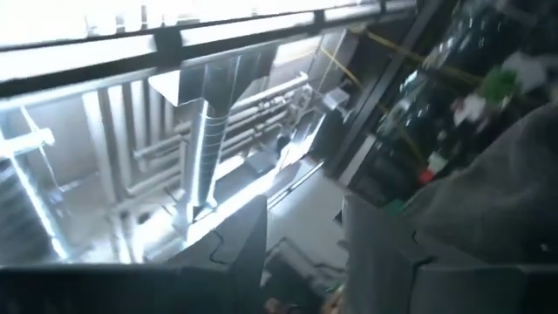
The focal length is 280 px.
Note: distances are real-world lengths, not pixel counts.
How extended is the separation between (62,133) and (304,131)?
3444 mm

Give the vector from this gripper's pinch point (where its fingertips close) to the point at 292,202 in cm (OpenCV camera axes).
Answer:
(18.0, 68.4, 455.0)

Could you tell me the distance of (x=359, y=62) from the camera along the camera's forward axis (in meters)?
4.597

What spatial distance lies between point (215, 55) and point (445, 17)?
366.6 centimetres

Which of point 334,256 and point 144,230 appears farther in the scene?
point 334,256

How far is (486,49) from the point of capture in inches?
143.22

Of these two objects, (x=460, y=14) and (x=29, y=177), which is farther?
(x=460, y=14)

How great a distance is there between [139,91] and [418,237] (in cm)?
265.7

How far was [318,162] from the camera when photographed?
5280mm

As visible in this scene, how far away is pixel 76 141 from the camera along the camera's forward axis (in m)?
2.234

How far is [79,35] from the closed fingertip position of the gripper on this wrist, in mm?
1615

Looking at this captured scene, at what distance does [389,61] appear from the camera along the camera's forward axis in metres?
4.402

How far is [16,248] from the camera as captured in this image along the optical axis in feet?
6.548

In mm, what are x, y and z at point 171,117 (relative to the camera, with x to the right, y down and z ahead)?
(-1085, -422, 2791)

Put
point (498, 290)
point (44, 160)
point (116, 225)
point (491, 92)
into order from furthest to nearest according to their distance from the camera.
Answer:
point (116, 225) → point (44, 160) → point (491, 92) → point (498, 290)

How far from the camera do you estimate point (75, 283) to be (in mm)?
35

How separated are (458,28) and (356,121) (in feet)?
6.293

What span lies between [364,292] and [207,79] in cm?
243.3

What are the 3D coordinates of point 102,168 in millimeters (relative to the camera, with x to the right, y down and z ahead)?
(-1628, 80, 2557)

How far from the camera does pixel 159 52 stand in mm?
1522

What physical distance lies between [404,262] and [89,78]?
1642mm

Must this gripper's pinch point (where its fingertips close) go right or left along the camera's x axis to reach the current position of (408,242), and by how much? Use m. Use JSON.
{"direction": "right", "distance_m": 0.021}

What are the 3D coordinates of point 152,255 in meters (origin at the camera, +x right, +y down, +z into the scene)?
(-1.784, 1.317, 3.890)

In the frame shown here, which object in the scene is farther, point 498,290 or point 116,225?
point 116,225

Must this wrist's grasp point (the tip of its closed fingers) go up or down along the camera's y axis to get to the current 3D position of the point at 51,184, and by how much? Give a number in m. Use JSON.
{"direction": "down", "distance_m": 0.180}

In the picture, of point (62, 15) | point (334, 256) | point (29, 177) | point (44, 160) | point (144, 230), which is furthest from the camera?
point (334, 256)

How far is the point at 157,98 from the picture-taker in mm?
2530
